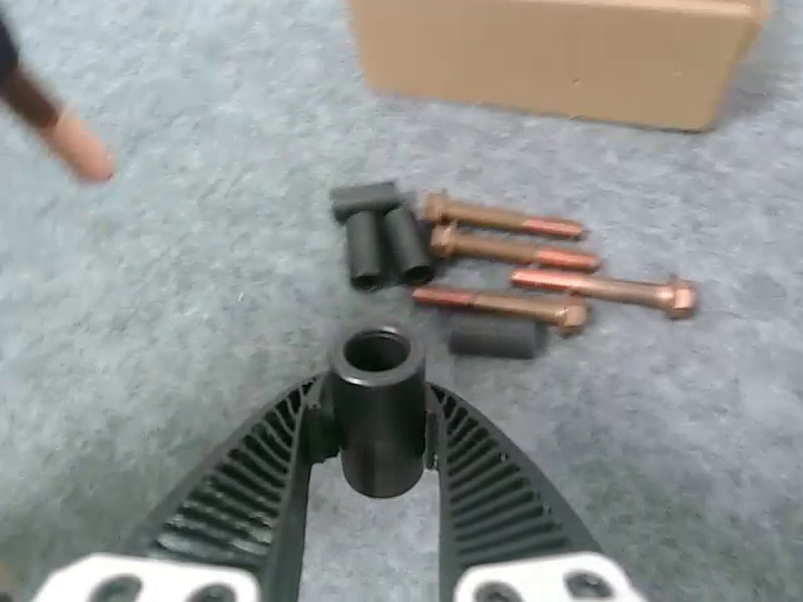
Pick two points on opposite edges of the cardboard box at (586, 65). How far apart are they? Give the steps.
Actual span ≈ 18.6 cm
Edges: (363, 65), (737, 65)
Span in the image = 737 − 363 = 374 px
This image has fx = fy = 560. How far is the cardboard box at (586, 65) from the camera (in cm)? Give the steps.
Depth = focal length × actual span ÷ span in the image = 560 × 18.6 ÷ 374 = 27.9 cm
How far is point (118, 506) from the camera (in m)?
0.226
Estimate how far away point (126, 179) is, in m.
0.315
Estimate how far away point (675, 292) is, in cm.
23.2
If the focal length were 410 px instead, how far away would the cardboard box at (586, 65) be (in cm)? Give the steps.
Depth = focal length × actual span ÷ span in the image = 410 × 18.6 ÷ 374 = 20.4 cm
